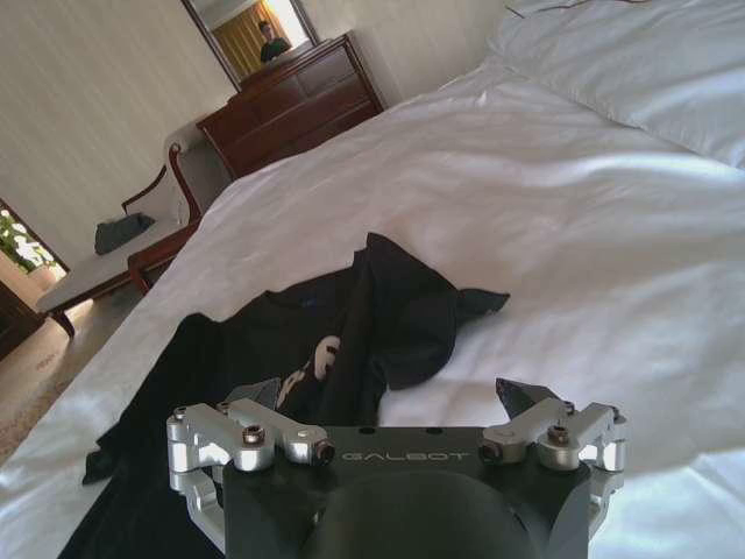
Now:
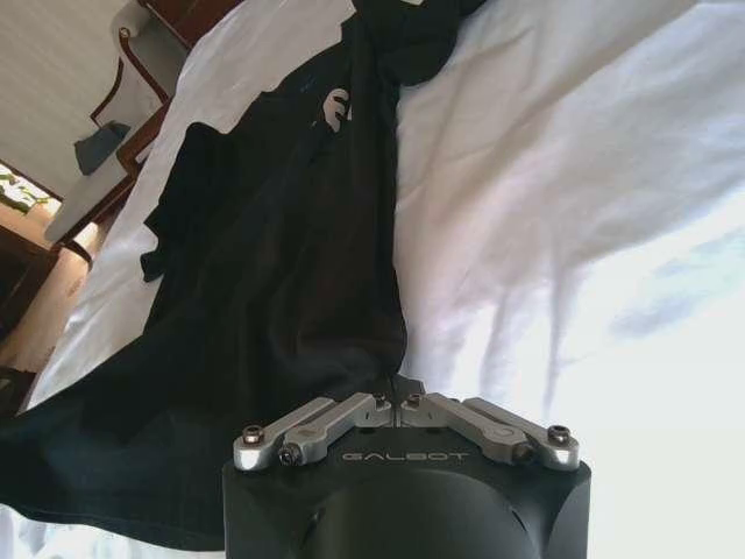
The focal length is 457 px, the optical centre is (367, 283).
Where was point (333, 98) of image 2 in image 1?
[326, 347]
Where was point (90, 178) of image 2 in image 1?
[100, 259]
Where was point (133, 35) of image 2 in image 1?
[183, 150]
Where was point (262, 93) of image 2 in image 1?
[266, 292]
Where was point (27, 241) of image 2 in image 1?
[18, 300]
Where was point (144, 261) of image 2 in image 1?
[90, 461]
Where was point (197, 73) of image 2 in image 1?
[222, 219]
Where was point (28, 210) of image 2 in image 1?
[33, 269]
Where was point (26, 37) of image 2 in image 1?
[90, 130]
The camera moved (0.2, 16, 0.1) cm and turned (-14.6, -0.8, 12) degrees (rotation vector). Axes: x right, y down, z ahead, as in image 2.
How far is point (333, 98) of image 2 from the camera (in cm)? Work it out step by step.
Match in image 1: (326, 347)
Lens distortion: small
Without the rotation = (326, 347) rotated by (14.6, 0.8, -12) degrees = (335, 237)
Shift in y = 237 − 98 = 139 px
Pixels from centre = 237 − 283 = -46 px
Depth = (focal length × move down − pixels from centre × move ahead) ÷ shift = (457 × 16 − (-46) × 0.1) ÷ 139 = (7312 − (-4.6)) ÷ 139 = 7316.6 ÷ 139 = 52.6 cm
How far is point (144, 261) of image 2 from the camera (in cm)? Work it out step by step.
Match in image 1: (90, 461)
Lens distortion: small
Without the rotation = (90, 461) rotated by (14.6, 0.8, -12) degrees = (147, 384)
Shift in y = 384 − 261 = 123 px
Pixels from centre = 384 − 283 = 101 px
Depth = (focal length × move down − pixels from centre × move ahead) ÷ shift = (457 × 16 − 101 × 0.1) ÷ 123 = (7312 − 10.1) ÷ 123 = 7301.9 ÷ 123 = 59.4 cm
